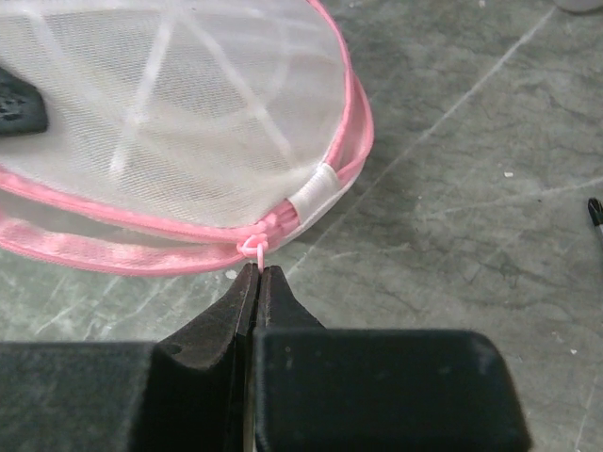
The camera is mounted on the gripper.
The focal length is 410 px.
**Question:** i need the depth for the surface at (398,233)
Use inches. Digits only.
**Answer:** 9.4

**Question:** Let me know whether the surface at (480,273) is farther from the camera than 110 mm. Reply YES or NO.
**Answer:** YES.

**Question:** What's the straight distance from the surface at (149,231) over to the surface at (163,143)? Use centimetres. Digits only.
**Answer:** 3.0

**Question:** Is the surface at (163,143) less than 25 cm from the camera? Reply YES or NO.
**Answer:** YES.

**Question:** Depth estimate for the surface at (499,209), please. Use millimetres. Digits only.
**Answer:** 229

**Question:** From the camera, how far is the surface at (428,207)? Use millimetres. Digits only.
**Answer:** 238

